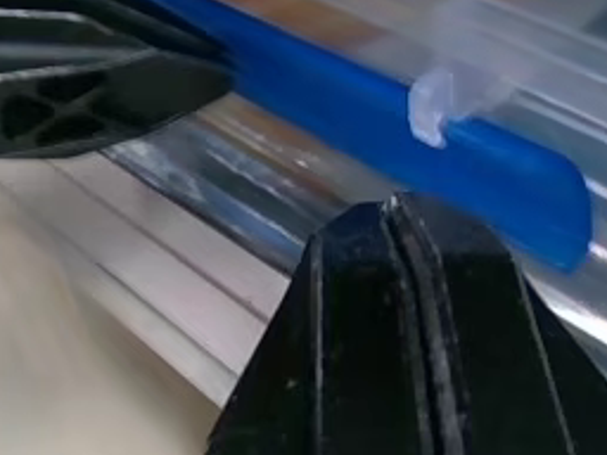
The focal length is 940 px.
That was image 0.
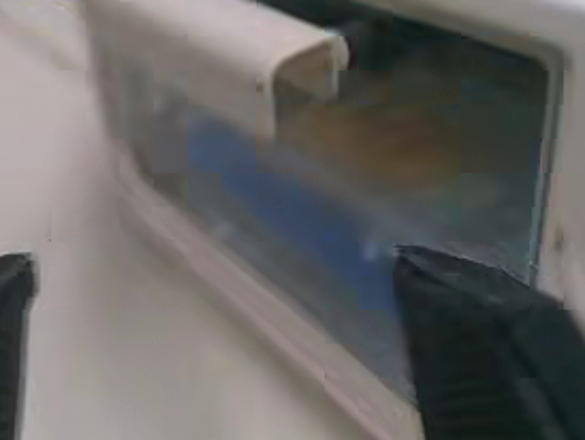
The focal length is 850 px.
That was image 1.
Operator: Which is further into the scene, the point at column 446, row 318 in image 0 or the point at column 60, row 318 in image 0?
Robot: The point at column 60, row 318 in image 0.
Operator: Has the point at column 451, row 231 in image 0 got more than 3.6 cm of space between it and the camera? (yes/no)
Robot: Yes.
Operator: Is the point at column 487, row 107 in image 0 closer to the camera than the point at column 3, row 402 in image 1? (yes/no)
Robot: No.
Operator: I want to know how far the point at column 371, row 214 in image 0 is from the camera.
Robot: 8.6 cm.
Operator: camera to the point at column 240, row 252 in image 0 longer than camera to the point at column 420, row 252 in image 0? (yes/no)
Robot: Yes.
